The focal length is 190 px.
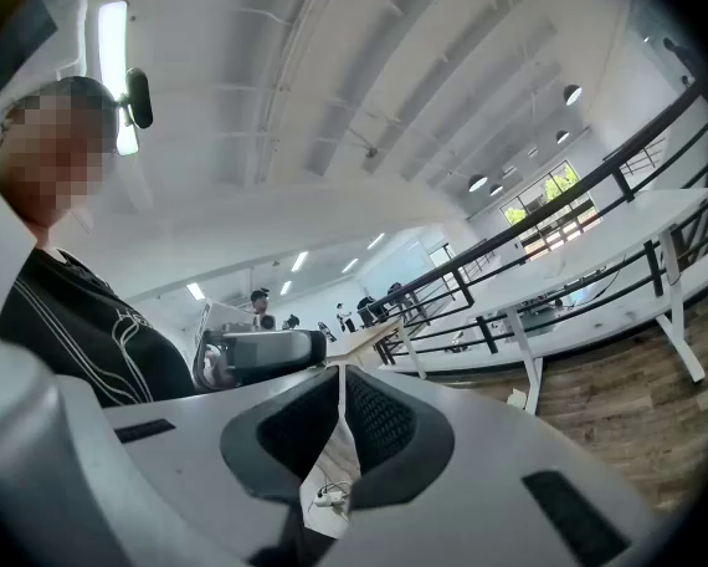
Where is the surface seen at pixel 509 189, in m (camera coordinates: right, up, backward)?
(6.266, 3.699, -5.862)

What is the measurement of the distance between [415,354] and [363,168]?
15.357 ft

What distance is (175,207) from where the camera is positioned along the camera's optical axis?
219.4 centimetres

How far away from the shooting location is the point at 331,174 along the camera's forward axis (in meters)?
3.983

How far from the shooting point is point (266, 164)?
2.622 m

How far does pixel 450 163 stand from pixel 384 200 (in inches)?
123.97

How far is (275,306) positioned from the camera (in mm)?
7342

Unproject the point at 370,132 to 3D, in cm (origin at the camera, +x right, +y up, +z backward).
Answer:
(39.8, 328.3, -343.8)

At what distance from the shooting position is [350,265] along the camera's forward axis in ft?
23.584

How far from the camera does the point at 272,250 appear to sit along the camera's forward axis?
304.7 centimetres

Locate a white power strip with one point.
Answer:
[332, 494]

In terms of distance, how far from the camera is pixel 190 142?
1677 millimetres

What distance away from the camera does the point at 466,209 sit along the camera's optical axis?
23.505 ft

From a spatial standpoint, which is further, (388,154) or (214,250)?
(388,154)

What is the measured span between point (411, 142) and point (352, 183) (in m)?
2.030

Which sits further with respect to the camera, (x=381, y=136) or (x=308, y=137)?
(x=381, y=136)

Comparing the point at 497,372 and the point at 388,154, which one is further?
the point at 388,154

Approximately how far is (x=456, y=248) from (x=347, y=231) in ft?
15.465
